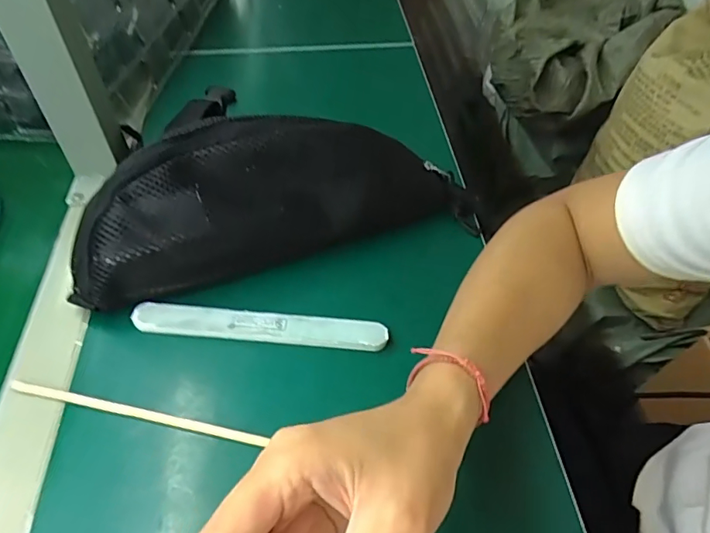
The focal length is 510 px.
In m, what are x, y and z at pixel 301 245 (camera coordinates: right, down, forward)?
(-0.040, -0.016, 0.376)

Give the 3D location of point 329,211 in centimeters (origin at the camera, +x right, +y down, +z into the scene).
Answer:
(-1.9, -4.1, 38.1)

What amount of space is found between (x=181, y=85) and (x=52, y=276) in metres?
0.33

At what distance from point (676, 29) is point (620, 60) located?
0.354 feet

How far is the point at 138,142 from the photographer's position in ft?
1.57

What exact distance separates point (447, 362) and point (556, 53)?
1.01 metres

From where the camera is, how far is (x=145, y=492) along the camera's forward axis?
285 millimetres

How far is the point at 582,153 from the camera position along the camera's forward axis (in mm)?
1198

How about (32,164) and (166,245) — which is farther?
(32,164)

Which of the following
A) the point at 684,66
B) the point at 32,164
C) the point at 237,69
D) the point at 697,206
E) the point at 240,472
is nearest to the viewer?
the point at 697,206

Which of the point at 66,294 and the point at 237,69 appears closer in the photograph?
the point at 66,294

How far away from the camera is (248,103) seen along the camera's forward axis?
63.9cm

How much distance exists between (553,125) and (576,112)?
55 millimetres

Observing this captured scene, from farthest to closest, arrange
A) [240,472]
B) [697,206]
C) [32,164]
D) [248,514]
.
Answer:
[32,164] → [240,472] → [697,206] → [248,514]

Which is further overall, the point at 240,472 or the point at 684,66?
the point at 684,66

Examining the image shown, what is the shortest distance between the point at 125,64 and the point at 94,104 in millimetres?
121

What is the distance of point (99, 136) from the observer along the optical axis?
0.42 meters

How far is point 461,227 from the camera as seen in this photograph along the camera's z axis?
0.41m

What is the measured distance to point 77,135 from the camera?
16.43 inches

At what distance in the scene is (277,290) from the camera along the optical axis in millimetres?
362

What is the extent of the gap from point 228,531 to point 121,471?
15.2 cm

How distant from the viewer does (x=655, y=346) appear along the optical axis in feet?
3.16

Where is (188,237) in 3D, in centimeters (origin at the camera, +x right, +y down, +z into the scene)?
(-11.5, -2.0, 35.0)
